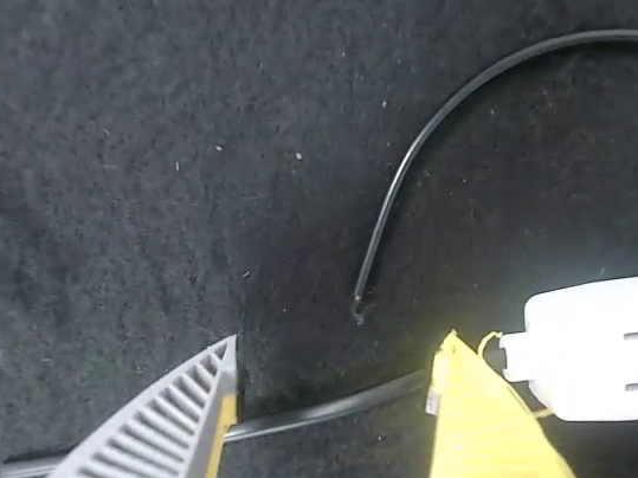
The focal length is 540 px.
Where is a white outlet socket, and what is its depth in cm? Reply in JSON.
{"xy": [607, 354], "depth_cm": 12.3}
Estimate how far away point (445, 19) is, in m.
0.130
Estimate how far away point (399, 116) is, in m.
0.133
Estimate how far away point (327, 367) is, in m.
0.141
